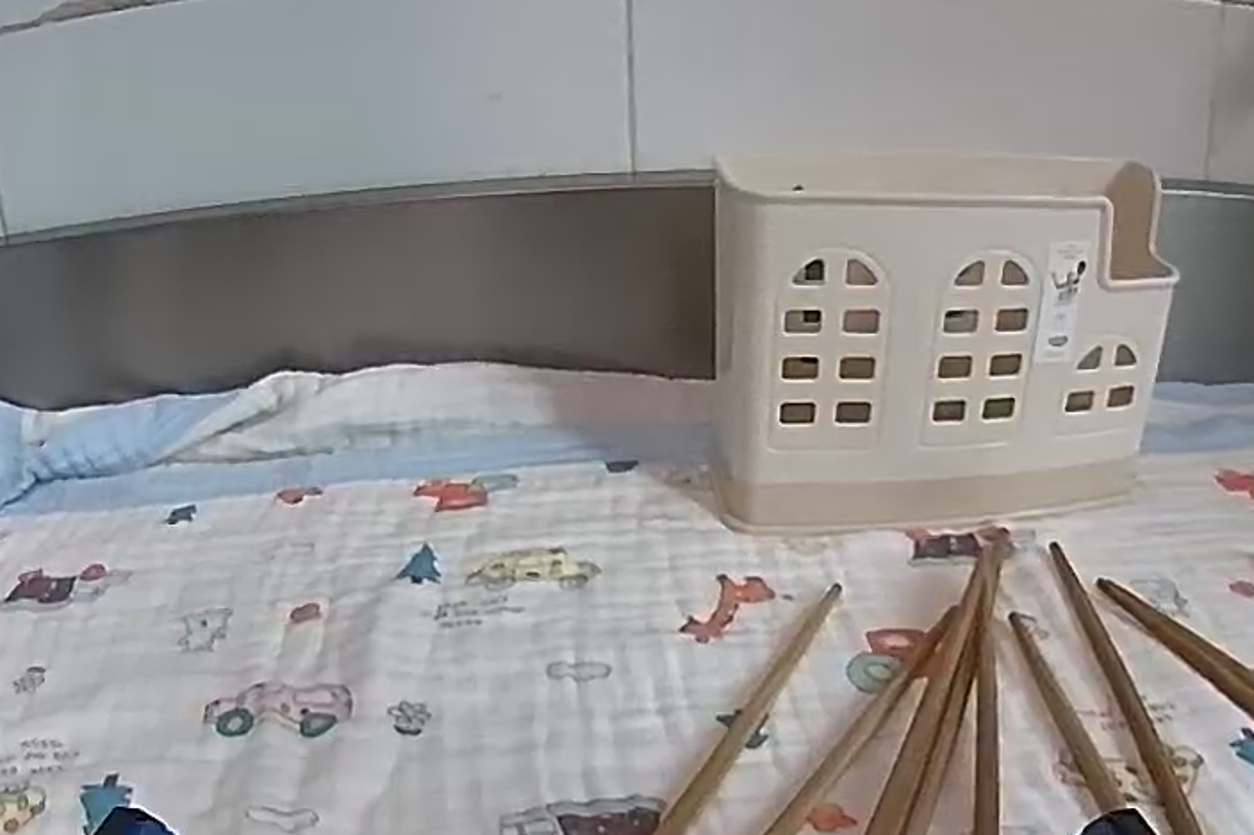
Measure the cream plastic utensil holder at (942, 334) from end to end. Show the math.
Actual size ≈ 15.4 cm
Edges: (944, 154), (950, 523)
Size in pixels = √((950 − 944)² + (523 − 154)²) = 369 px
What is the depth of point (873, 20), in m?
0.494
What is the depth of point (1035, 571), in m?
0.413
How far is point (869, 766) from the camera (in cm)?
32.8
